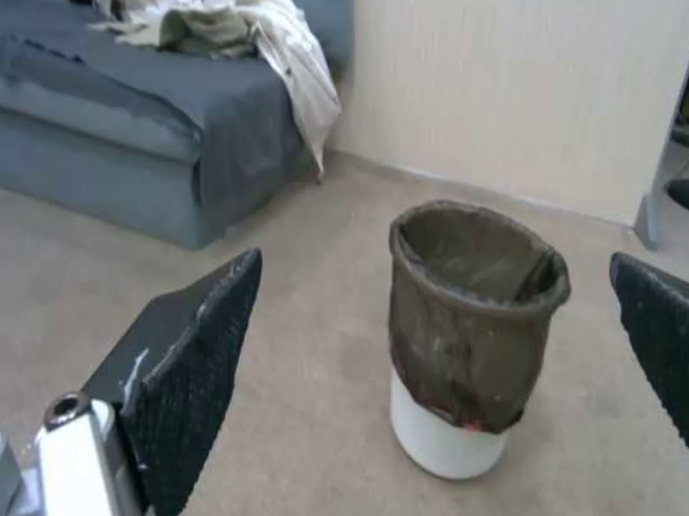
The trash can at (x=472, y=333) measures 8.2 inches across.
